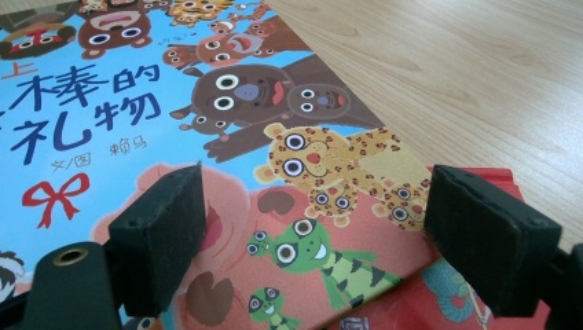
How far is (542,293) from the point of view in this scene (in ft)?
0.20

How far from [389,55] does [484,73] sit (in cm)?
5.8

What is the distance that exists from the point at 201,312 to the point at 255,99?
0.307 ft

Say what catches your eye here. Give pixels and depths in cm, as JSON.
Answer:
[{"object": "animal book", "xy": [227, 103], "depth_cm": 14.2}]

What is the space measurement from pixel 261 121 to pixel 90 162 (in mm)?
72

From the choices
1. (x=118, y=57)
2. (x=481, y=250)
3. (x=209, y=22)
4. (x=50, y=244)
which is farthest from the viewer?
(x=209, y=22)

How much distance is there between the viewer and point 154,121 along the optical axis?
13.5 cm

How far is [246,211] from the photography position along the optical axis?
10.7cm

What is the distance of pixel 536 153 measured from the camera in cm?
14.7

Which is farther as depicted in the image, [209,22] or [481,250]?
[209,22]

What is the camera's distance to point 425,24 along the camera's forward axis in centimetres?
21.4

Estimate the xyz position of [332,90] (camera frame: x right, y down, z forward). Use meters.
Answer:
(0.020, -0.037, 0.147)

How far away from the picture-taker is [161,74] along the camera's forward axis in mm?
156

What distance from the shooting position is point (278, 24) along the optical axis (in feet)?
0.61

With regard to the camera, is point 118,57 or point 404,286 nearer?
point 404,286

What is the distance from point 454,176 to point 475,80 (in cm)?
13.1

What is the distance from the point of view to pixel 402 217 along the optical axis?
105 millimetres

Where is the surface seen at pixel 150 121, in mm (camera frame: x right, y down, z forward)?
(-63, -19, 135)
